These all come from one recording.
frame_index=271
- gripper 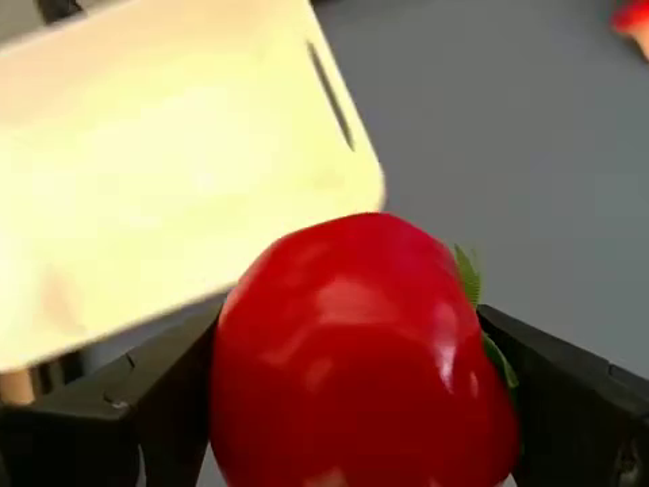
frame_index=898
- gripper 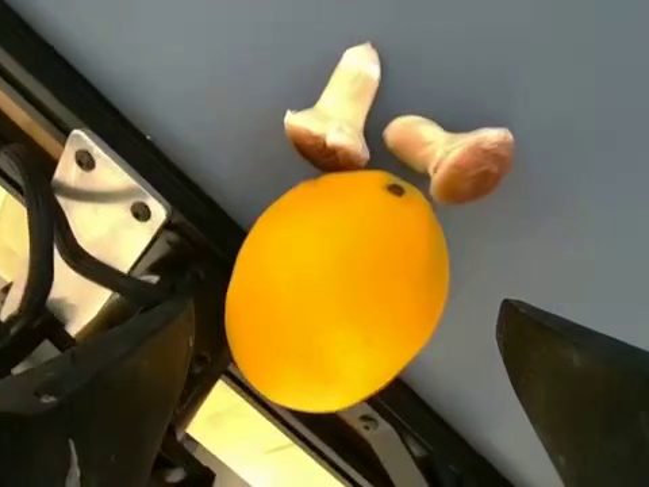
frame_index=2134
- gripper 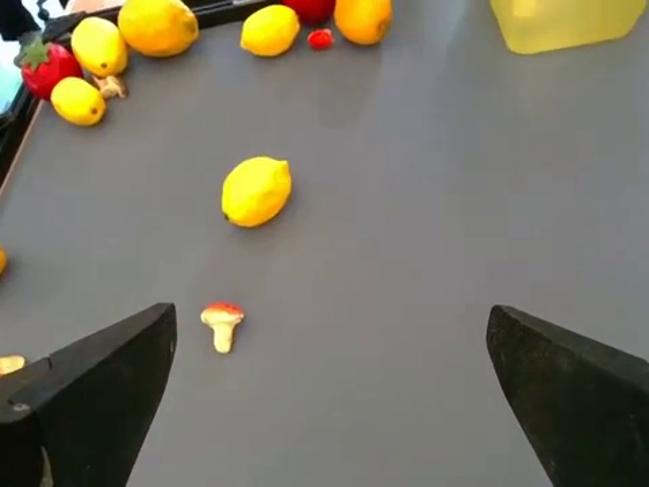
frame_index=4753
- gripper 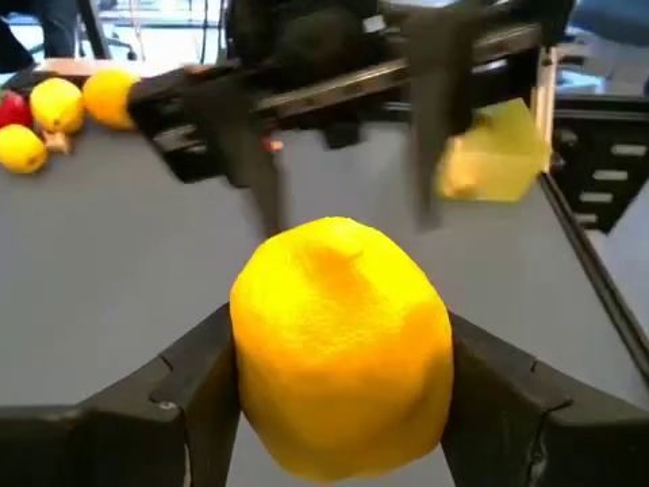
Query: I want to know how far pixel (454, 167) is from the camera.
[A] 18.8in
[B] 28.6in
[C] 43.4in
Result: [A] 18.8in
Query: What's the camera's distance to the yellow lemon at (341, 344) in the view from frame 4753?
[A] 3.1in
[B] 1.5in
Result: [A] 3.1in
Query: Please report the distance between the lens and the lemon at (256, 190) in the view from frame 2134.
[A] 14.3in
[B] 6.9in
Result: [A] 14.3in
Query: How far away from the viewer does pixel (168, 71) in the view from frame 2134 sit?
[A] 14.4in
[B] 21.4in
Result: [B] 21.4in
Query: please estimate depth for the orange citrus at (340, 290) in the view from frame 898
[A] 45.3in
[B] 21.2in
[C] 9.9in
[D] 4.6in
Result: [D] 4.6in
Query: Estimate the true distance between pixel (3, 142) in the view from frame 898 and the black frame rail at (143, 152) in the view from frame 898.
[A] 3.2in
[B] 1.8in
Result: [A] 3.2in
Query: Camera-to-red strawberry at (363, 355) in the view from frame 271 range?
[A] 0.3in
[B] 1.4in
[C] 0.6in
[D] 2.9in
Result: [D] 2.9in
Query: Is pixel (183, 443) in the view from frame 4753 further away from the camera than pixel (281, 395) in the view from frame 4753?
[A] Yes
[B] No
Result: [B] No
